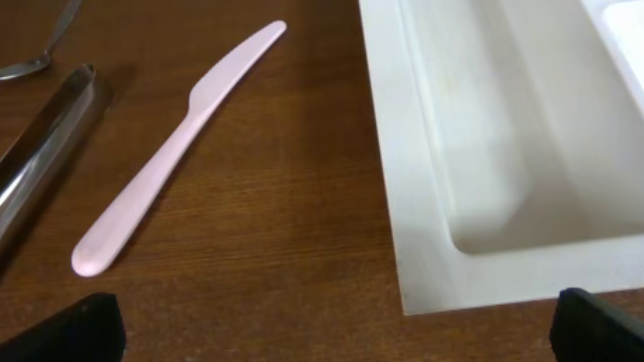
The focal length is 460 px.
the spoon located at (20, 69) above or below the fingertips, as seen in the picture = above
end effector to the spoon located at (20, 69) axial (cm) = 22
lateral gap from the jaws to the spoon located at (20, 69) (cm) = left 21
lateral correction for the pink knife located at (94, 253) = left
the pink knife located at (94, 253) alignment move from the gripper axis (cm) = left 12, then down 6
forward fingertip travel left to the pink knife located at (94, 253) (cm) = 10
